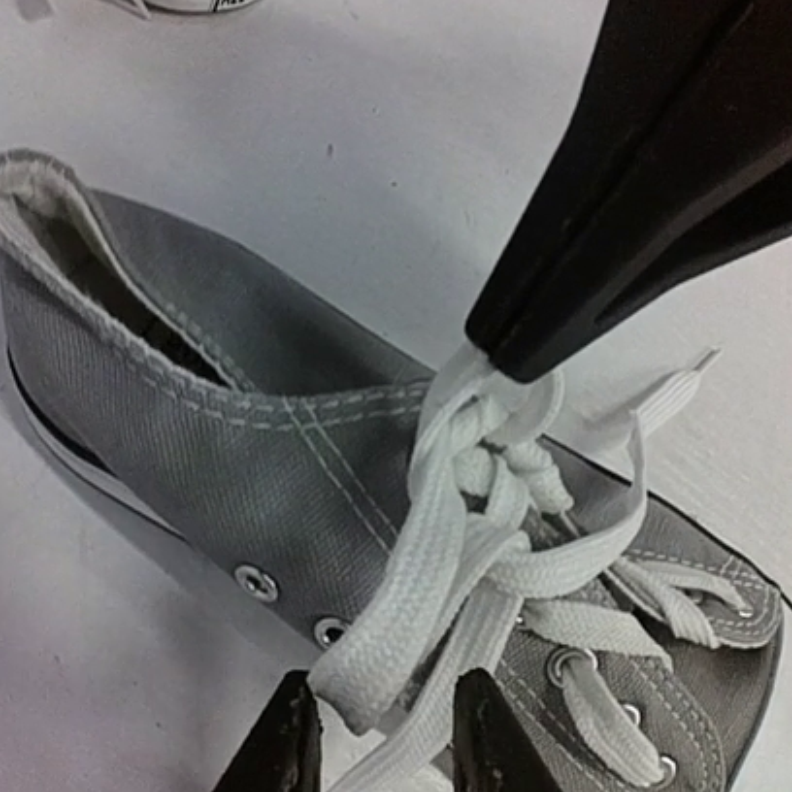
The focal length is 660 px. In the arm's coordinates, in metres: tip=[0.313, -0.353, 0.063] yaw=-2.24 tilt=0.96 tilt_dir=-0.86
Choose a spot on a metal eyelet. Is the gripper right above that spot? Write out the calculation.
Metal eyelet: pixel (259, 583)
Where the gripper would land: (397, 691)
Error right in the image ≈ -0.021 m
Error up in the image ≈ 0.019 m
Image right, in the arm's axes = (cos(yaw), sin(yaw)) = (cos(-2.24), sin(-2.24)) = (-0.620, -0.784)
Image up, in the arm's axes = (-sin(yaw), cos(yaw)) = (0.784, -0.620)
Move = error right × image right + error up × image up = -0.021 × (-0.620, -0.784) + 0.019 × (0.784, -0.620) = (0.028, 0.005) m
Target = tip + move = (0.313, -0.353) + (0.028, 0.005) = (0.341, -0.348) m
Distance to move = √(0.028² + 0.005²) = 0.028 m
Lined up (within 0.02 m)? 0.028 ≥ 0.02, so no
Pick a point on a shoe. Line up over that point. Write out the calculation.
Shoe: pixel (387, 505)
Where the gripper would land: (397, 691)
Error right in the image ≈ -0.001 m
Error up in the image ≈ 0.031 m
Image right, in the arm's axes = (cos(yaw), sin(yaw)) = (cos(-2.24), sin(-2.24)) = (-0.620, -0.784)
Image up, in the arm's axes = (-sin(yaw), cos(yaw)) = (0.784, -0.620)
Move = error right × image right + error up × image up = -0.001 × (-0.620, -0.784) + 0.031 × (0.784, -0.620) = (0.025, -0.018) m
Target = tip + move = (0.313, -0.353) + (0.025, -0.018) = (0.338, -0.371) m
Distance to move = √(0.025² + (-0.018)²) = 0.031 m
Lined up before moving (within 0.02 m)? 0.031 ≥ 0.02, so no
